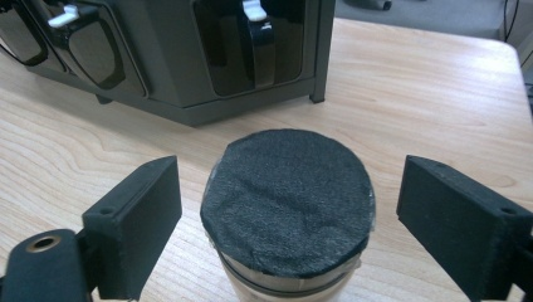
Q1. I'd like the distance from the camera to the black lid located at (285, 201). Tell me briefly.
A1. The camera sees the black lid located at (285, 201) at a depth of 10.9 cm.

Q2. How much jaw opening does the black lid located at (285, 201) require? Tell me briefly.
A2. To fit around the black lid located at (285, 201), the fingers should spread 6.9 cm.

